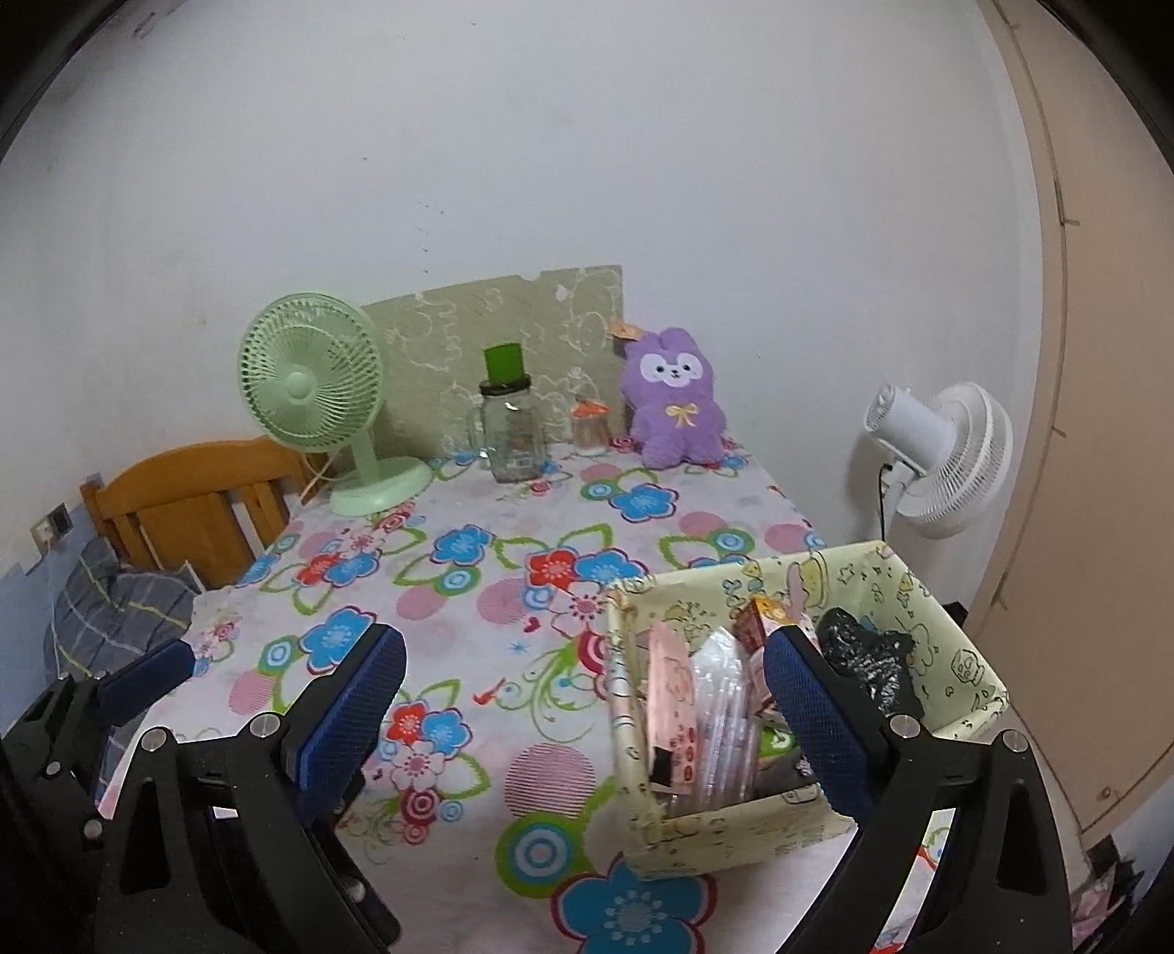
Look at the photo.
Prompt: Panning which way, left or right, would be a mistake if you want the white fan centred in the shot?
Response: left

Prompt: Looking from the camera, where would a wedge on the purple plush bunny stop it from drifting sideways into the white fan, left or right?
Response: right

